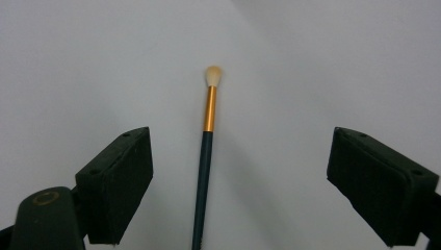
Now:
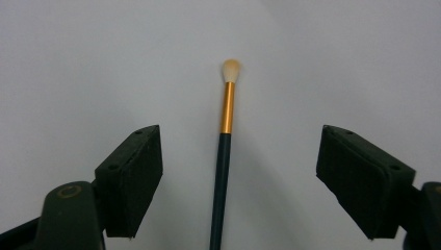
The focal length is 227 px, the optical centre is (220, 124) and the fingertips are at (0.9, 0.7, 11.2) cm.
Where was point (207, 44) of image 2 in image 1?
[192, 51]
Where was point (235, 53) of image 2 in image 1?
[219, 59]
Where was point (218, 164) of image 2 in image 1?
[201, 159]
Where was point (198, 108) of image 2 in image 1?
[183, 110]
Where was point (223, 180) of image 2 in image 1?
[204, 177]
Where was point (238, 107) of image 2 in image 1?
[220, 109]
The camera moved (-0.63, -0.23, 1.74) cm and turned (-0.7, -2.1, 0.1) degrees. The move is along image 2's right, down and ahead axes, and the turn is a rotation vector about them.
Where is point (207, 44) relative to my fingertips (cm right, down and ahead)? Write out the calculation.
Match in image 1: (192, 51)
Lens distortion: small
Without the rotation = (192, 51) rotated by (0.7, 2.1, -0.1) degrees = (200, 48)
Parallax in x = 200 − 207 = -7 px, too small to triangulate
Depth ≈ 16.4 cm
Right of the camera = (x − centre x) × depth / focal length = (207 − 220) × 16.4 / 227 = -0.9 cm
Down from the camera = (y − centre y) × depth / focal length = (44 − 124) × 16.4 / 227 = -5.8 cm
Offset = (right, down, depth) − fingertips = (-0.9, -5.8, 16.4) − (0.9, 0.7, 11.2) = (-1.8, -6.5, 5.2) cm
Between the fingers? no
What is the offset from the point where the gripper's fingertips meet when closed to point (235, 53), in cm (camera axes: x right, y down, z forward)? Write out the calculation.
Match in image 1: (219, 59)
Lens distortion: small
Without the rotation = (219, 59) rotated by (0.7, 2.1, -0.1) degrees = (227, 56)
Parallax in x = 227 − 235 = -8 px, too small to triangulate
Depth ≈ 16.5 cm
Right of the camera = (x − centre x) × depth / focal length = (235 − 220) × 16.5 / 227 = 1.1 cm
Down from the camera = (y − centre y) × depth / focal length = (53 − 124) × 16.5 / 227 = -5.2 cm
Offset = (right, down, depth) − fingertips = (1.1, -5.2, 16.5) − (0.9, 0.7, 11.2) = (0.2, -5.9, 5.3) cm
Between the fingers? no
